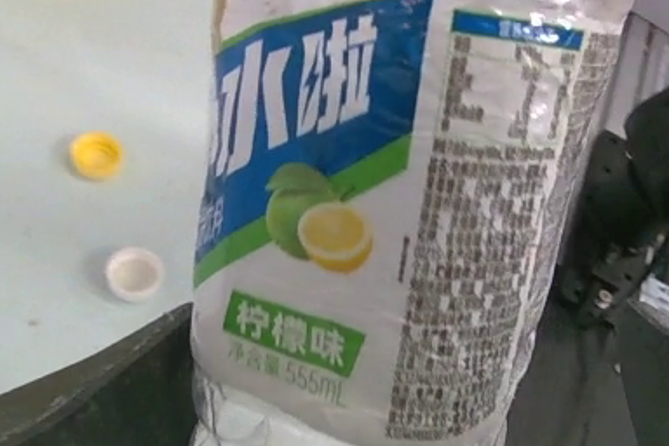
Input: If the robot must leave behind whichever item appears nearer the top of the photo, which of the yellow cap at <94, 152> or the white cap at <133, 270> does it take?
Options: the yellow cap | the white cap
Output: the white cap
Input: Would the NumPy slice img[:, img.shape[1] // 2:] include the white cap at <133, 270>?
Options: no | yes
Output: no
